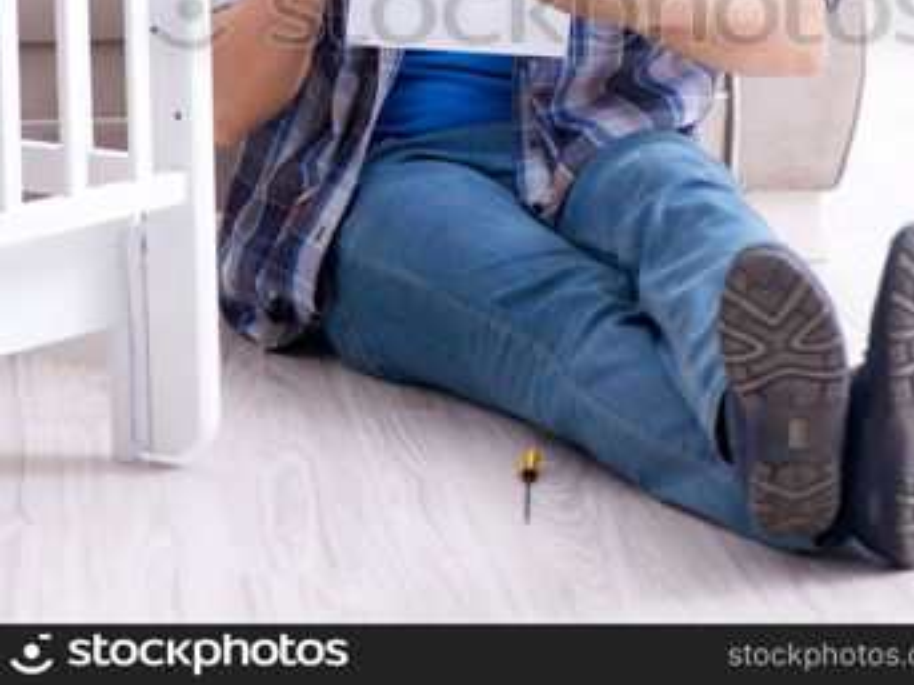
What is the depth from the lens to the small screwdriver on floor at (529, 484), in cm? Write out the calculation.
Opposite edges: (530, 447), (529, 522)
True size across the view ≈ 6.8 cm
Size in pixels = √((530 - 529)² + (522 - 447)²) = 75 px
Focal length ≈ 4170 px
Distance = focal length × true size / size in pixels = 4170 × 6.8 / 75 = 378.1 cm
